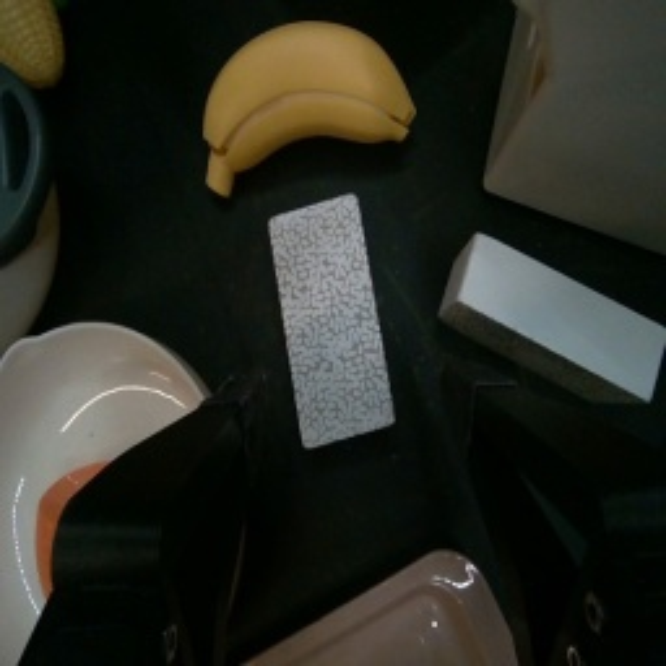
### Which is the far one, the surface at 355,123 or the white box at 560,313? (Use "absent" if it's out of view.)
The surface at 355,123 is more distant.

### how far is the surface at 578,107 from the yellow banana at 313,100 in real life
Measure in cm. (Use "absent" if it's out of view.)
approx 9.6 cm

